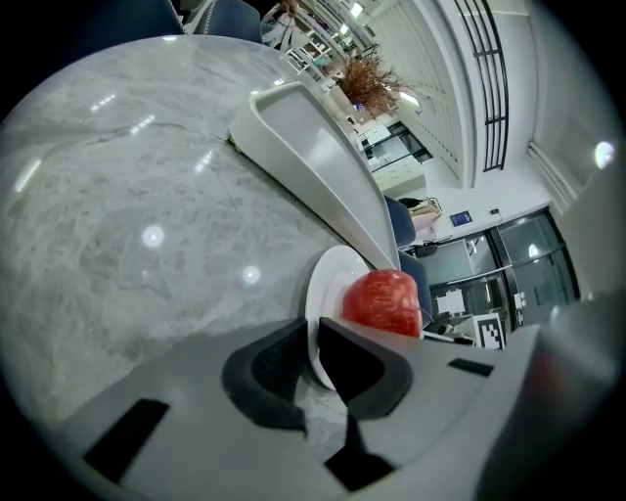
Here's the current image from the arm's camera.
**Tell me which of the surface at <408, 329> and the surface at <381, 233> is more distant from the lens.
1) the surface at <381, 233>
2) the surface at <408, 329>**
1

**I'd like the distance from the camera to the surface at <430, 288>.
1) 4.74 metres
2) 2.60 metres**
2

**Compared with the surface at <382, 185>, is the surface at <221, 136> farther from the camera?
1) No
2) Yes**
1

**How far off is the surface at <278, 205> from whoever took this picture?
1) 0.12 metres
2) 0.24 metres**
1

**how far away is the surface at <278, 205> from the surface at <208, 131>
1) 0.09 metres
2) 0.17 metres
3) 0.34 metres
4) 0.04 metres**
1

**How far is the surface at <208, 131> from where the picture was taken?
1) 0.12 metres
2) 0.08 metres
3) 0.06 metres**
2

**Quick check: how far is the surface at <382, 185> from the surface at <430, 288>?
1) 4.55 metres
2) 2.75 metres**
2

